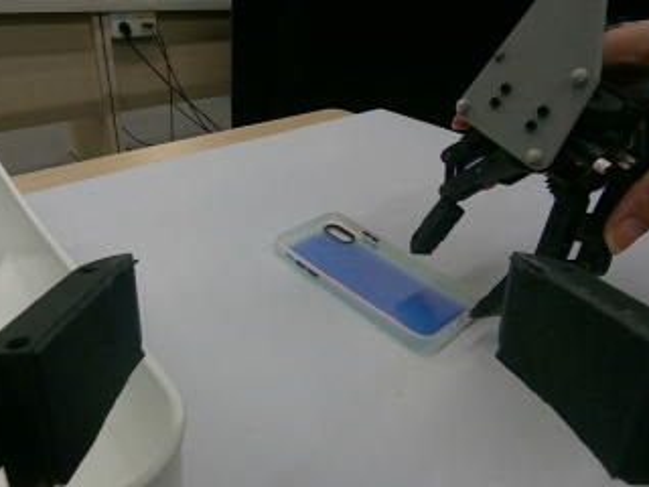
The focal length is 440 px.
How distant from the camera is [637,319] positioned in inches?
2.75

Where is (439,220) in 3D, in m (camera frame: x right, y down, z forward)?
(0.074, -0.015, 0.294)

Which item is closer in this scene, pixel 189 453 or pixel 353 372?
pixel 189 453

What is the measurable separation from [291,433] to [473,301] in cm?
17.3

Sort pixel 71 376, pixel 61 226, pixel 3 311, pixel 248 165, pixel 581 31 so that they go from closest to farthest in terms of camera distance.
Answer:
pixel 71 376 < pixel 581 31 < pixel 3 311 < pixel 61 226 < pixel 248 165

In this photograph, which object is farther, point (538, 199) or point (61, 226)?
point (538, 199)

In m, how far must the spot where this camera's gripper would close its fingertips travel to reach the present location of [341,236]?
0.264

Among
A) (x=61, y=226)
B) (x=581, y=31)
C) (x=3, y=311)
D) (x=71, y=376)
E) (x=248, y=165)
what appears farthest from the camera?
(x=248, y=165)

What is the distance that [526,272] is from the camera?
0.089m

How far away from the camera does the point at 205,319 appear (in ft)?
0.901

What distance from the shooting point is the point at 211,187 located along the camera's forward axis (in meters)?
0.433

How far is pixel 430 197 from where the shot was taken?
1.526ft

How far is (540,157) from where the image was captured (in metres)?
0.211

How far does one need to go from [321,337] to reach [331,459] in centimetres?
8.1

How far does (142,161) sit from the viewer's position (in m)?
0.510

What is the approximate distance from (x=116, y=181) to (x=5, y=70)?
51.07 inches

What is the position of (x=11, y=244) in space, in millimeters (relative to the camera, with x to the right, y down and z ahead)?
(-211, 1, 277)

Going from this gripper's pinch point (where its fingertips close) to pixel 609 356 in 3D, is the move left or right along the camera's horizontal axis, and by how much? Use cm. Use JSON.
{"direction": "right", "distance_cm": 4.5}

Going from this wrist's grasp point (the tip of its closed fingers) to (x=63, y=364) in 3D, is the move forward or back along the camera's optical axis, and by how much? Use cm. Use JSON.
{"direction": "back", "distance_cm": 5.0}

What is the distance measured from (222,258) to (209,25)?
1662 millimetres

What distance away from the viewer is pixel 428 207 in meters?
0.447

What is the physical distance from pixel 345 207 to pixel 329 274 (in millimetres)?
115

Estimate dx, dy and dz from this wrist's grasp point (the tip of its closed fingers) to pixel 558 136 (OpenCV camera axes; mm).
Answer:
(101, -53, 84)

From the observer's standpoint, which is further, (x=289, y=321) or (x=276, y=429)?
(x=289, y=321)

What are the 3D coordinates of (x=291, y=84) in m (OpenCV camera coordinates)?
(-0.116, -0.540, 1.488)

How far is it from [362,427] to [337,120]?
0.507 metres

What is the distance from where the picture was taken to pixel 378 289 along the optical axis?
0.323 meters
